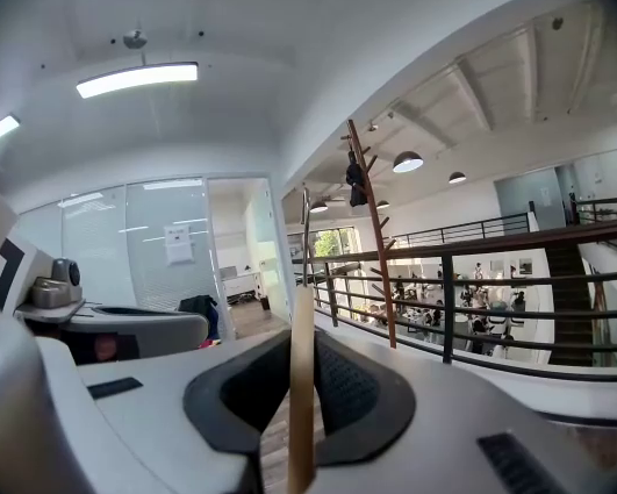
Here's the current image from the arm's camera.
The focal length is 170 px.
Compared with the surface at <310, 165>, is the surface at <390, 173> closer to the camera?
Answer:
no
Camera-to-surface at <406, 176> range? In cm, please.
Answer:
562 cm
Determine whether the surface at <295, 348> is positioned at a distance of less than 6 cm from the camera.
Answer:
no
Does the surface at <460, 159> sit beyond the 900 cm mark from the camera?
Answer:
no
